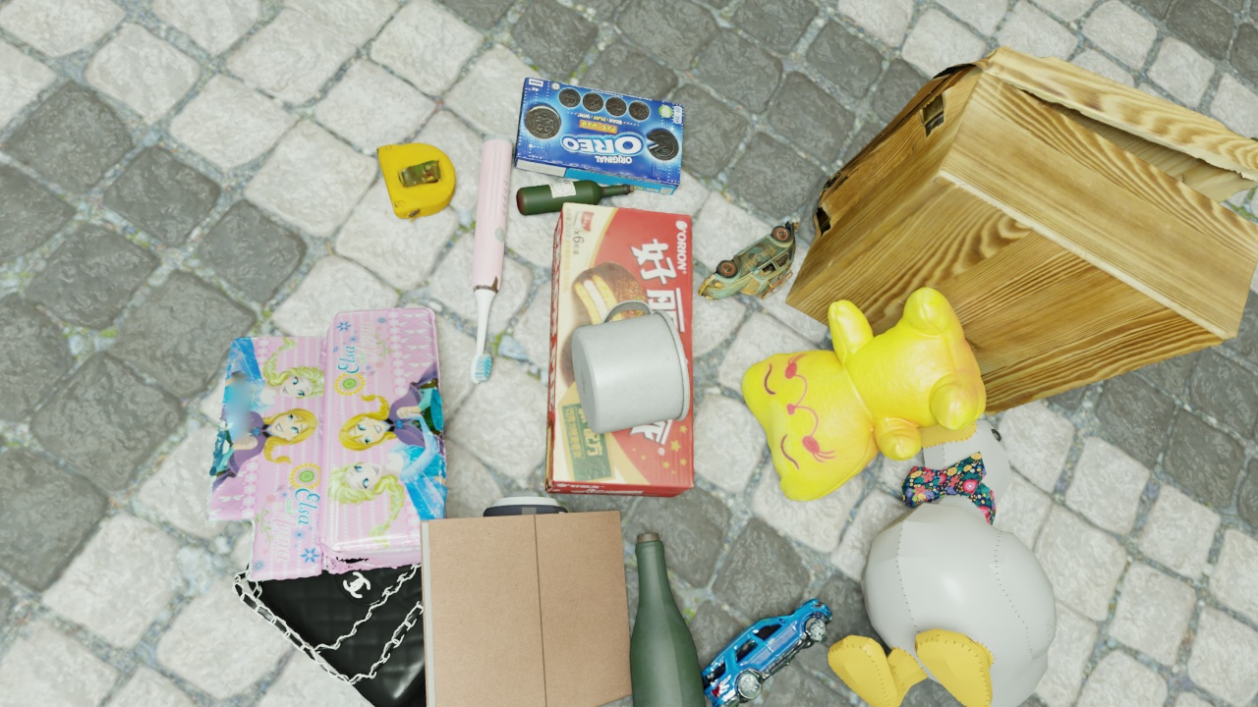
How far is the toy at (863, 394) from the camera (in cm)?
72.9
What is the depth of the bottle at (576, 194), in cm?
79.6
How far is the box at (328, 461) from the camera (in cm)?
64.3
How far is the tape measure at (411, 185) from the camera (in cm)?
76.7
